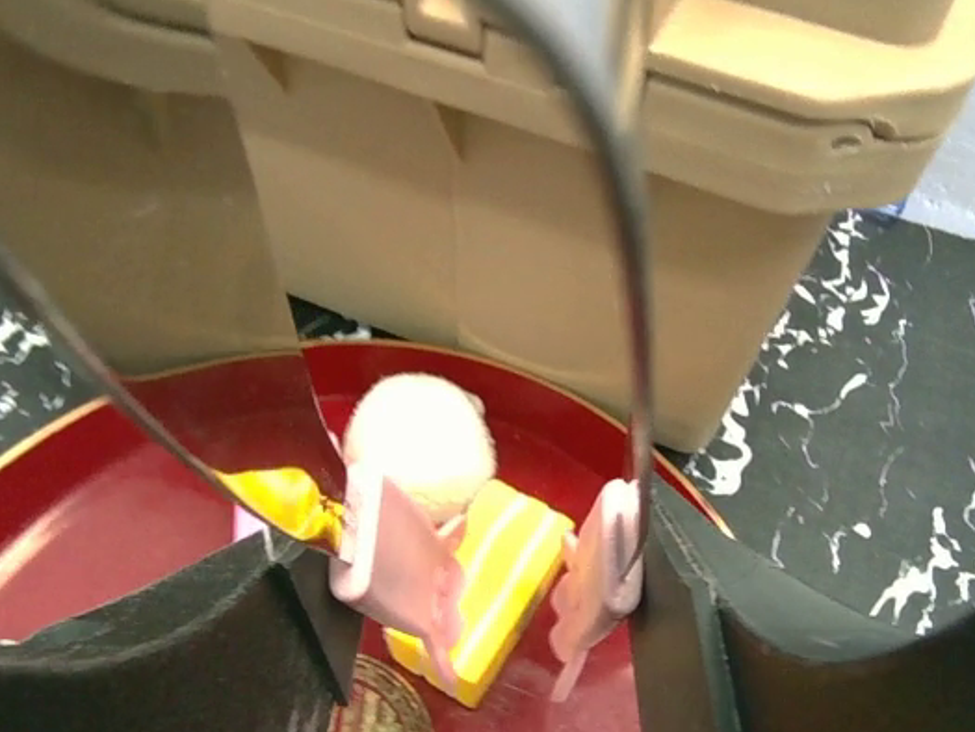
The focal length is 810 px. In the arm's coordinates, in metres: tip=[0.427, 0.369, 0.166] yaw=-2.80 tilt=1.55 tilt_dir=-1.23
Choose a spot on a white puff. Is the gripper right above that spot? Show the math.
White puff: pixel (416, 433)
Going straight down, the gripper lands at: (493, 723)
Gap right in the image ~ -0.029 m
Gap up in the image ~ 0.089 m
Image right, in the arm's axes = (cos(yaw), sin(yaw)) = (cos(-2.80), sin(-2.80)) = (-0.942, -0.335)
Image up, in the arm's axes = (-sin(yaw), cos(yaw)) = (0.335, -0.942)
Move = gap right * image right + gap up * image up = -0.029 * (-0.942, -0.335) + 0.089 * (0.335, -0.942) = (0.057, -0.074) m
New position = tip + move = (0.427, 0.369) + (0.057, -0.074) = (0.484, 0.295) m
Length of the move = sqrt(0.057**2 + (-0.074)**2) = 0.093 m
Lined up (within 0.02 m)? 0.093 >= 0.02, so no
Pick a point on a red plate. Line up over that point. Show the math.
Red plate: pixel (84, 515)
Going straight down, the gripper lands at: (493, 723)
Gap right in the image ~ -0.149 m
Gap up in the image ~ 0.069 m
Image right, in the arm's axes = (cos(yaw), sin(yaw)) = (cos(-2.80), sin(-2.80)) = (-0.942, -0.335)
Image up, in the arm's axes = (-sin(yaw), cos(yaw)) = (0.335, -0.942)
Move = gap right * image right + gap up * image up = -0.149 * (-0.942, -0.335) + 0.069 * (0.335, -0.942) = (0.163, -0.015) m
New position = tip + move = (0.427, 0.369) + (0.163, -0.015) = (0.590, 0.354) m
Length of the move = sqrt(0.163**2 + (-0.015)**2) = 0.164 m
Already lined up (within 0.02 m)? 0.164 >= 0.02, so no
